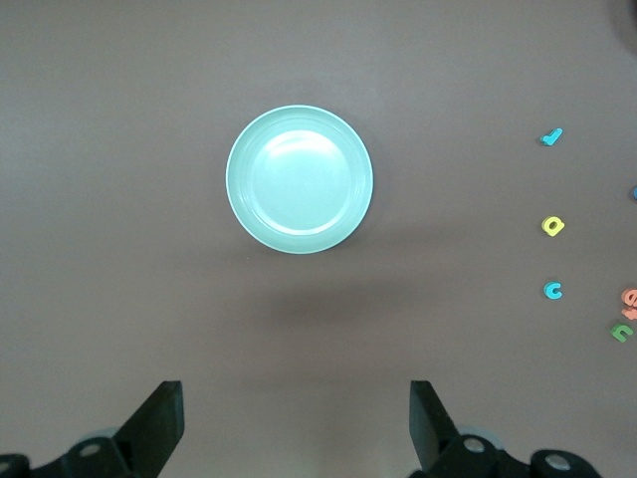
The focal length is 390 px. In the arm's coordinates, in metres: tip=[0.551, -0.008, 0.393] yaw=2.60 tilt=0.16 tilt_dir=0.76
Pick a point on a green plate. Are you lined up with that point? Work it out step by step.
Green plate: at (299, 178)
Where the gripper would land: (325, 221)
Gap right in the picture ≈ -0.035 m
Gap up in the picture ≈ 0.060 m
Picture right, in the arm's axes = (cos(yaw), sin(yaw)) = (cos(2.60), sin(2.60)) = (-0.857, 0.516)
Picture up, in the arm's axes = (-sin(yaw), cos(yaw)) = (-0.516, -0.857)
Move = gap right * picture right + gap up * picture up = -0.035 * (-0.857, 0.516) + 0.060 * (-0.516, -0.857) = (-0.001, -0.069) m
New position = tip + move = (0.551, -0.008) + (-0.001, -0.069) = (0.550, -0.077) m
Distance to move = sqrt((-0.001)^2 + (-0.069)^2) = 0.069 m
Lined up (within 0.02 m)? 0.069 >= 0.02, so no
